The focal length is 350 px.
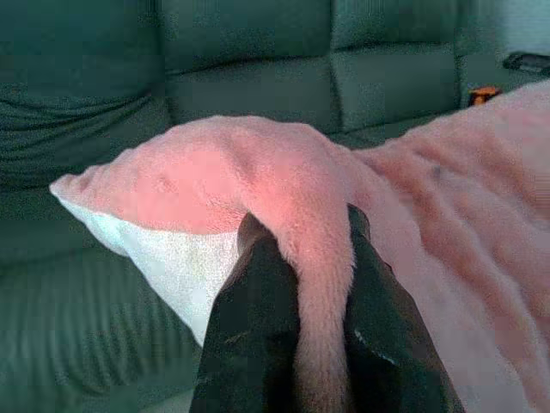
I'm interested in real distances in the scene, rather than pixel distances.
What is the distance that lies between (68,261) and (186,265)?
601 millimetres

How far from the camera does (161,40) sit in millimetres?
927

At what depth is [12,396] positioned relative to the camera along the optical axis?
0.51m

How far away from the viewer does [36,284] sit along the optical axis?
1.846 feet

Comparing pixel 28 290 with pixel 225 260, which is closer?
pixel 225 260

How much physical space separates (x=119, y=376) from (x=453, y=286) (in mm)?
636

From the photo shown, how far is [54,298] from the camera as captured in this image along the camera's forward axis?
0.54m

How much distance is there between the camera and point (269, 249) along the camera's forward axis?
0.07 m

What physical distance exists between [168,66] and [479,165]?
96.5cm

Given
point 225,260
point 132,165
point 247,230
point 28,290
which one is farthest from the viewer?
point 28,290

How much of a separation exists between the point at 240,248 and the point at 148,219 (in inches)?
2.59

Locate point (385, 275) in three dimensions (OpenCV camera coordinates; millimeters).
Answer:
(20, 13, 64)

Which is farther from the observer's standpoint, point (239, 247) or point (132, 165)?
point (132, 165)

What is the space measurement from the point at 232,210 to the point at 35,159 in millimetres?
927

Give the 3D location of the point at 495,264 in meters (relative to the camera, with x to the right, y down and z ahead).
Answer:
(0.079, 0.022, 0.125)

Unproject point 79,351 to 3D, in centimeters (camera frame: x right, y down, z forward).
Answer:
(-30.7, 22.6, 52.8)

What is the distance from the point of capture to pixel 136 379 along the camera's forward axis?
2.060ft

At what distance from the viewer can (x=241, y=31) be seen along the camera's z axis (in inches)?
38.04

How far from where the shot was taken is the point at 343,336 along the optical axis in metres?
0.06

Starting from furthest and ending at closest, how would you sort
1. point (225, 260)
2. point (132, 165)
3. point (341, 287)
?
point (132, 165) → point (225, 260) → point (341, 287)

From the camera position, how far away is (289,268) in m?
0.07

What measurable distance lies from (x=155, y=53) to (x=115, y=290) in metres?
0.66
